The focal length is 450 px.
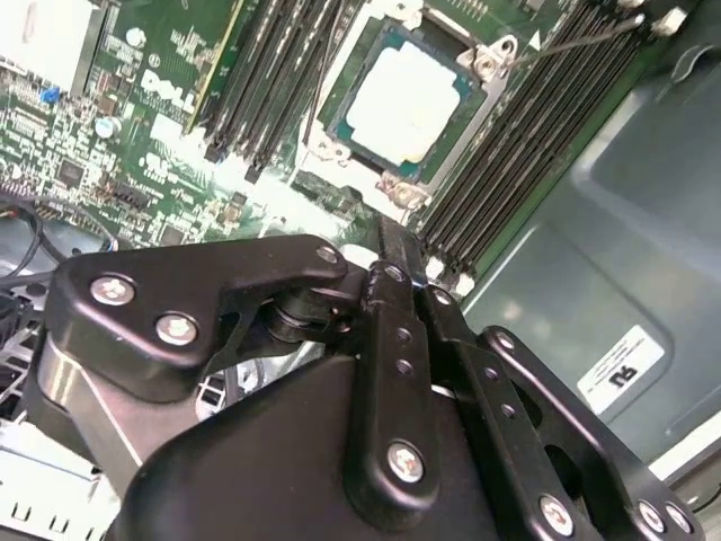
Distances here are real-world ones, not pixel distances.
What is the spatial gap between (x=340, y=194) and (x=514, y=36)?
4.37 inches

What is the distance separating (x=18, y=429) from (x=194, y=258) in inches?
7.53

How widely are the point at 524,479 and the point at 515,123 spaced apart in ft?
0.630

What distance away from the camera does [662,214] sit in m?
0.166

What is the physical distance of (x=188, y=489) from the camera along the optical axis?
0.051 meters

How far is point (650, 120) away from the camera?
0.657 ft

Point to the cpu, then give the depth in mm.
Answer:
(406, 102), 209 mm

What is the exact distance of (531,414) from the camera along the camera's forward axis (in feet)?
0.350

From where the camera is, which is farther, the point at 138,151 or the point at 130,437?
the point at 138,151

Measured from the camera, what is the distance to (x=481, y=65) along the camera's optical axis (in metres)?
0.205

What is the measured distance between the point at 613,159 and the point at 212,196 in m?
0.202

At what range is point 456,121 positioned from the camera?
0.721 ft

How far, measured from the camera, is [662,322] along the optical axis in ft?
0.474

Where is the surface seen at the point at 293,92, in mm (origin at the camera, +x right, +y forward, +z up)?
(-31, 212, 84)

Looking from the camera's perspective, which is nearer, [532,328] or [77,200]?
[532,328]

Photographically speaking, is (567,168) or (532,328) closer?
(532,328)

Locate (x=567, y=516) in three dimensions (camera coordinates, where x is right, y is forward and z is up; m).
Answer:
(0.031, 0.067, -0.037)

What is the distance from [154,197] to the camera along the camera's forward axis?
0.238 meters
